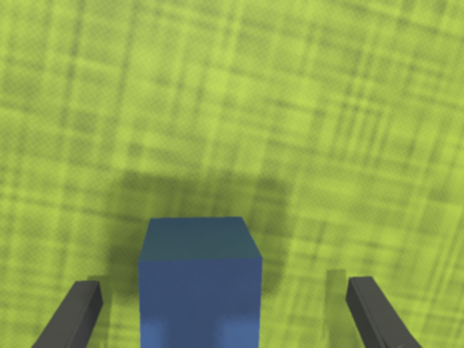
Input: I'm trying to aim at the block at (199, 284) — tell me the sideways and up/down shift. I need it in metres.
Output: left 0.007 metres and up 0.016 metres
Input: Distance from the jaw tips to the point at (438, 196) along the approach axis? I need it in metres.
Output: 0.032 metres
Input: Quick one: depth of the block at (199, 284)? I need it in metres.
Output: 0.101 metres
